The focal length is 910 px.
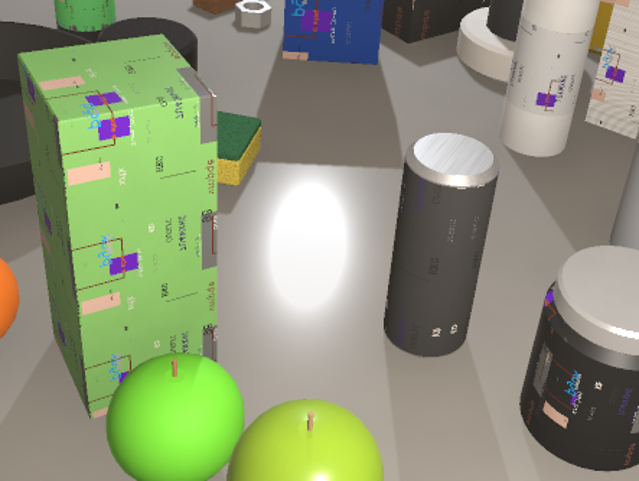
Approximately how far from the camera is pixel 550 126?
0.74 metres

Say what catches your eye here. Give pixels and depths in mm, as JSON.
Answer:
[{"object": "nut", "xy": [253, 13], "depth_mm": 919}]

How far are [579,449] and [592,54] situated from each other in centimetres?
56.9

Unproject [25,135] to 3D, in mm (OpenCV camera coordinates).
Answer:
(-226, -82, 731)

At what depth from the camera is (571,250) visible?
657 millimetres

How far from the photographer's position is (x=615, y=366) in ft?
1.46

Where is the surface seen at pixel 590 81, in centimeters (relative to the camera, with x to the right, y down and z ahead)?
(27.2, -15.9, 88.5)

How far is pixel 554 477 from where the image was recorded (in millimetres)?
493

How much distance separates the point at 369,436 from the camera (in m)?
0.44

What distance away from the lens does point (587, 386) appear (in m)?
0.46

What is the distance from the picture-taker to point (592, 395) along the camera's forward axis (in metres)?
0.46

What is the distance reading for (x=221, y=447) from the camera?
17.89 inches

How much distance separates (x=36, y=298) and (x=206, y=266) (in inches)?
6.03

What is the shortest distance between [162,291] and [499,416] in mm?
204
